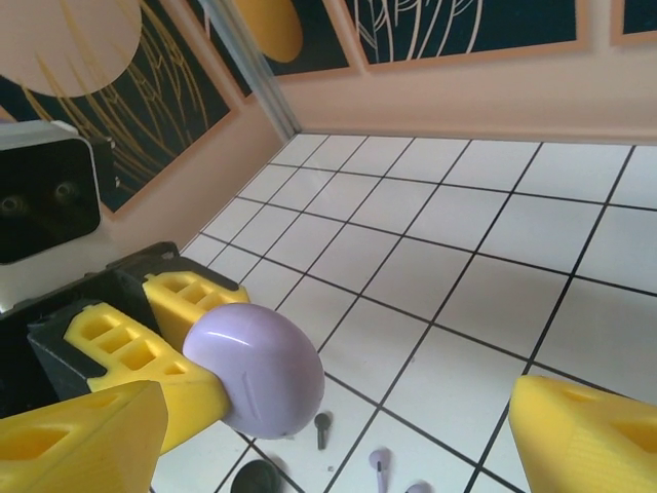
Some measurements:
Q1. Which is farther out, pixel <286, 451> or pixel <247, 112>?
A1. pixel <247, 112>

Q2. closer to camera: pixel <237, 327> or pixel <211, 259>?
A2. pixel <237, 327>

Q3. What is the Euclidean distance between pixel <237, 327> and pixel <247, 112>, in cm?
A3. 81.7

Q4. Which is further off, pixel <50, 102> or pixel <541, 321>?
A4. pixel <50, 102>

